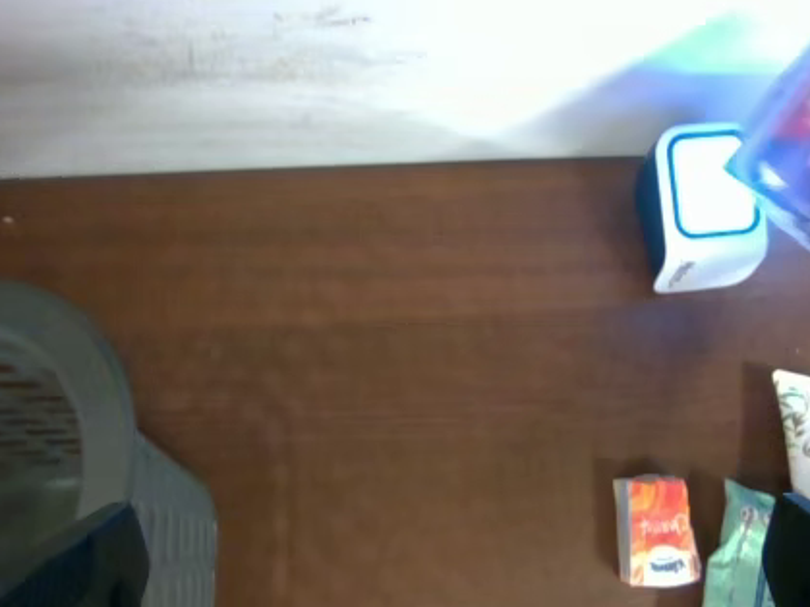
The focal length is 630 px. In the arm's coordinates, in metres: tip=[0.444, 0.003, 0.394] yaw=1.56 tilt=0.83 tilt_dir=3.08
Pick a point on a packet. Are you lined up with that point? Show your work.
Packet: at (658, 553)
Spot straight below the gripper: (423, 554)
Offset right in the image ≈ 0.172 m
Offset up in the image ≈ 0.003 m
Image right, in the arm's axes = (cos(yaw), sin(yaw)) = (cos(1.56), sin(1.56)) = (0.011, 1.000)
Image up, in the arm's axes = (-sin(yaw), cos(yaw)) = (-1.000, 0.011)
Move = offset right × image right + offset up × image up = 0.172 × (0.011, 1.000) + 0.003 × (-1.000, 0.011) = (-0.001, 0.172) m
Target = tip + move = (0.444, 0.003) + (-0.001, 0.172) = (0.443, 0.175) m
Distance to move = √((-0.001)² + 0.172²) = 0.172 m
Lined up (within 0.02 m)? 0.172 ≥ 0.02, so no
